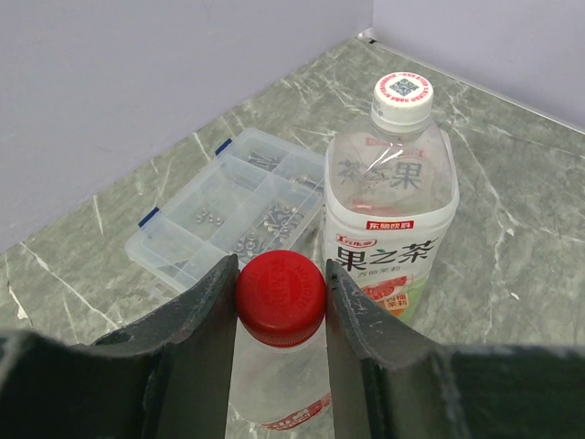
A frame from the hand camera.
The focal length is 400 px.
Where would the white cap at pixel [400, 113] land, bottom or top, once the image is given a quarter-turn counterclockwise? top
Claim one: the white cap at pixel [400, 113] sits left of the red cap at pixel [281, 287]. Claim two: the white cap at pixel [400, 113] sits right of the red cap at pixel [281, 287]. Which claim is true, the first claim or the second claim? the second claim
